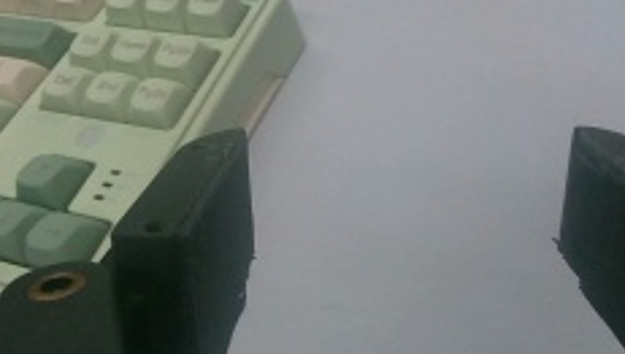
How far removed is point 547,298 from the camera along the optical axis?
0.166 m

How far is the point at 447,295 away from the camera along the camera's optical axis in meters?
0.174

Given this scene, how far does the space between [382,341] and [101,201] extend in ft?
0.315

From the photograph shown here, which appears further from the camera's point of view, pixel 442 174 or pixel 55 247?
pixel 442 174

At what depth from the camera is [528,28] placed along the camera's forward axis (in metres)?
0.243

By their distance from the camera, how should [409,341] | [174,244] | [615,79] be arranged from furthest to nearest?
[615,79] → [409,341] → [174,244]

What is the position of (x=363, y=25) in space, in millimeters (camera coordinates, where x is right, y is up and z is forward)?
(24, 68, 264)

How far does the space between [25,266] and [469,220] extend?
0.136 meters

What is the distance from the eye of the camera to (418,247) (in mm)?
186

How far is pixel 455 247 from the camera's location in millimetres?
183

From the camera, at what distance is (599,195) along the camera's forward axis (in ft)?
0.283

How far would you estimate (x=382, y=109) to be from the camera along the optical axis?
22.8 centimetres

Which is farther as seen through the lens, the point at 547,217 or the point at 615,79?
the point at 615,79

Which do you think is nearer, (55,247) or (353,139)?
(55,247)

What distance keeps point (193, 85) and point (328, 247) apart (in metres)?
0.075

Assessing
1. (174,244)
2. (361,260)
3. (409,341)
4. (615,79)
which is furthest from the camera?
(615,79)

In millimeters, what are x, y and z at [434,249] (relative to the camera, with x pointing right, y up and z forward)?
(39, -23, 184)

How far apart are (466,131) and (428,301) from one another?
2.78 inches

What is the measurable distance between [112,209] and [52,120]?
52 millimetres

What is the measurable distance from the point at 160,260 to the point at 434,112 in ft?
0.542

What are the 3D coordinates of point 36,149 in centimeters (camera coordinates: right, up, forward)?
(-9.2, 0.9, 20.7)

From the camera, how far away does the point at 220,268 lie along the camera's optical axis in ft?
0.285

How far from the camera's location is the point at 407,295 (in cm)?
17.7
